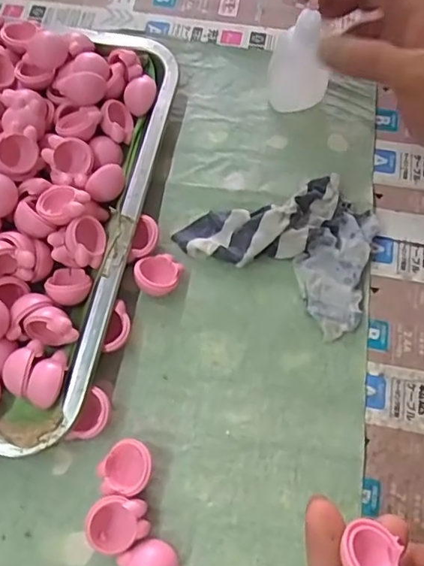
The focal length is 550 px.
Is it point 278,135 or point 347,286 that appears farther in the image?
point 278,135

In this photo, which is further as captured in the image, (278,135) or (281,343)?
(278,135)

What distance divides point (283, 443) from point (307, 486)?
0.026 metres

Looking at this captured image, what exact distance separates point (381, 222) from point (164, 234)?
0.493 feet

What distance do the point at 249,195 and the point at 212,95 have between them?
9.3cm

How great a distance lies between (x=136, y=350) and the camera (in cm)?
35.3

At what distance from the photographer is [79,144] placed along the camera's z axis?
1.211ft

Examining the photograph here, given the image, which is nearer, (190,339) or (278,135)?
(190,339)

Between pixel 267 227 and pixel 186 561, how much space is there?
200 mm

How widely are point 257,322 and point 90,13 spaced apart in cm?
29.9

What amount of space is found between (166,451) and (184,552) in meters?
0.054

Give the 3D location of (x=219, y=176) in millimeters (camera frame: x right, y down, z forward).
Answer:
(5, -77, 390)

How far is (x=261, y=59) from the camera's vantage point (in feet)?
1.403

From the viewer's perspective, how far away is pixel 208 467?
0.331m

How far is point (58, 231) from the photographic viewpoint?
34.8 cm

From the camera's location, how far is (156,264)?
1.181ft

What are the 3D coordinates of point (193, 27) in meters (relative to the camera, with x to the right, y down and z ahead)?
(-0.015, -0.213, 0.441)

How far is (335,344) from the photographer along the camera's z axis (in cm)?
35.4

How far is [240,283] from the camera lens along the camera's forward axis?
0.370 metres

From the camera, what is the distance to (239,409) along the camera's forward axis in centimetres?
34.1

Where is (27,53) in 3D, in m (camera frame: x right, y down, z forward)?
(-0.135, -0.167, 0.384)
